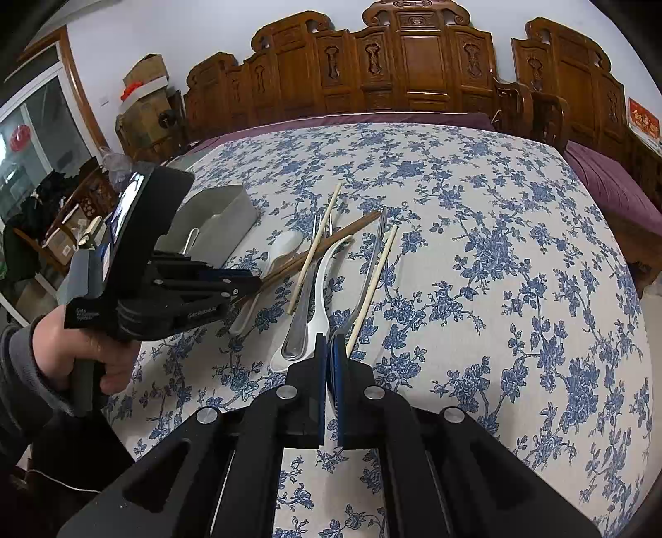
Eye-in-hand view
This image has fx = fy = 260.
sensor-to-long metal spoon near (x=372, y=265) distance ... 259 mm
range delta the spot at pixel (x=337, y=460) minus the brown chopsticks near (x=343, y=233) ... -145 mm
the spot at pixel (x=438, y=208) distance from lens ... 296 mm
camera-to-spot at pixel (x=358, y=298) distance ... 237 mm
